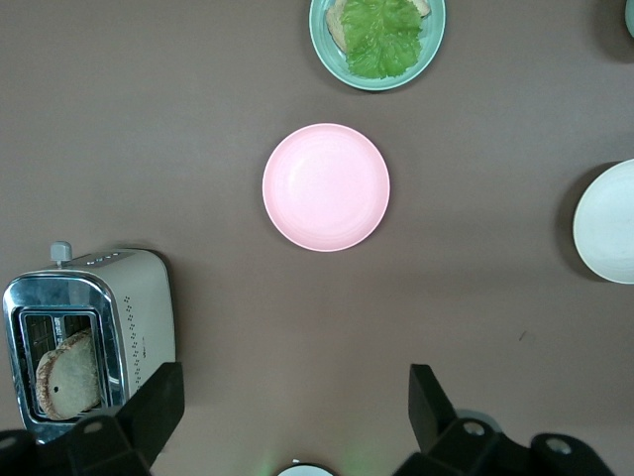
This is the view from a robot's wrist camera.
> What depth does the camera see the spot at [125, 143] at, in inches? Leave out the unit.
24.5
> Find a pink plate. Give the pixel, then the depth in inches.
[325, 186], 24.4 in
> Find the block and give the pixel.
Not found
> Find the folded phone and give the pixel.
No folded phone in view
